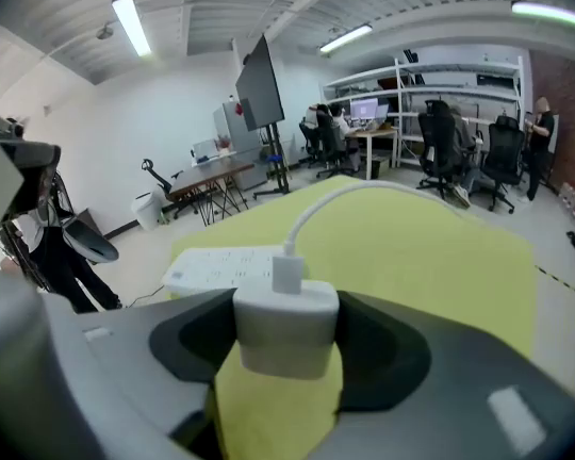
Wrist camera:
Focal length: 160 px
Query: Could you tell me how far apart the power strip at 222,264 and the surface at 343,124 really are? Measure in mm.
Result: Straight line: 2446 millimeters.
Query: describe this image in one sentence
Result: A gripper holds a white charger-like block with a white cable plugged into it over a yellow-green tabletop, with a white power strip behind it and people, desks and office chairs in the room beyond.
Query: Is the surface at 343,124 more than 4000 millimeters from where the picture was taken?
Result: no
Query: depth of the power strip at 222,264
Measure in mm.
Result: About 233 millimeters from the camera.
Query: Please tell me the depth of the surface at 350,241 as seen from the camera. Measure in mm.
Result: The depth is 275 millimeters.
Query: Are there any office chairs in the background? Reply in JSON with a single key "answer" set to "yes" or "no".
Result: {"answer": "yes"}
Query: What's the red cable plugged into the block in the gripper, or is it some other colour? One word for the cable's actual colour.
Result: White
